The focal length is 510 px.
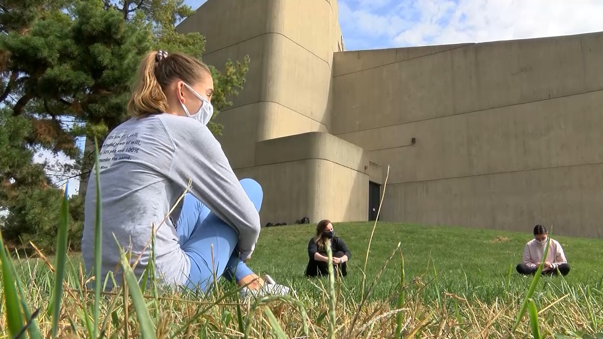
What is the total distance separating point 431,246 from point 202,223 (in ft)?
38.3

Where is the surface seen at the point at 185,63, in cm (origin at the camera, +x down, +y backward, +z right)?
(-48, -231, -52)

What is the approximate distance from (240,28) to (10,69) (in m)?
14.0

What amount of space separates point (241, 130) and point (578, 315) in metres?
21.4

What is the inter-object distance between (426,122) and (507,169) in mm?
4006

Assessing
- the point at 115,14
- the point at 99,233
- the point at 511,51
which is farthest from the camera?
the point at 511,51

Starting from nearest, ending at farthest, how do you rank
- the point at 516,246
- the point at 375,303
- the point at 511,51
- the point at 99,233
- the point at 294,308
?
the point at 99,233 < the point at 294,308 < the point at 375,303 < the point at 516,246 < the point at 511,51

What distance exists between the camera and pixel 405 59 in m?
23.5

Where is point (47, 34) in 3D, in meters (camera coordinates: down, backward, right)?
(-2.71, -10.23, -5.10)

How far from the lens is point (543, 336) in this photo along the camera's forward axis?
1.08m

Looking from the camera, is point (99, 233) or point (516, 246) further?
point (516, 246)

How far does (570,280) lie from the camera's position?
4.32 m

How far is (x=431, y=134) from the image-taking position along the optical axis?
22516 mm

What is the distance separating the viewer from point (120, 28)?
10.4 metres

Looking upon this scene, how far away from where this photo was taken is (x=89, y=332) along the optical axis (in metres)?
0.69

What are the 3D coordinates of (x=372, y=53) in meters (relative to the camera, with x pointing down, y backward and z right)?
(-5.56, -24.44, 3.40)

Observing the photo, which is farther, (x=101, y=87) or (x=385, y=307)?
(x=101, y=87)

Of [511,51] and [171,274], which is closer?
[171,274]

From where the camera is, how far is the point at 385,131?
2370 cm

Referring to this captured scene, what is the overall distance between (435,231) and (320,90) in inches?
407

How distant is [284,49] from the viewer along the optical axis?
73.0 feet

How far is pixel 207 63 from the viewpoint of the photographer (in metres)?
23.8

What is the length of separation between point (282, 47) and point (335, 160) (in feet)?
18.5
